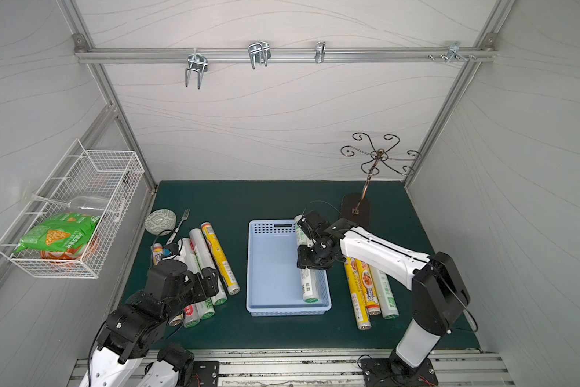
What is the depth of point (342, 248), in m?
0.617
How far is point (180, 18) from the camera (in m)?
0.768
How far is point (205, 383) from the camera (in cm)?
72.9
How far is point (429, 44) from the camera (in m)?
0.831
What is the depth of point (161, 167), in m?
1.177
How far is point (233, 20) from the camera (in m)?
0.778
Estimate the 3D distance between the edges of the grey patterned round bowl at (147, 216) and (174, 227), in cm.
11.0
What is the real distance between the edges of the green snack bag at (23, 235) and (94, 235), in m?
0.122
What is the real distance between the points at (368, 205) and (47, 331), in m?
1.125
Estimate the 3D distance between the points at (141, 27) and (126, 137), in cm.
39.4
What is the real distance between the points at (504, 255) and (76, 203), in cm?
114.4
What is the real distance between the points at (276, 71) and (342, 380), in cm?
95.1
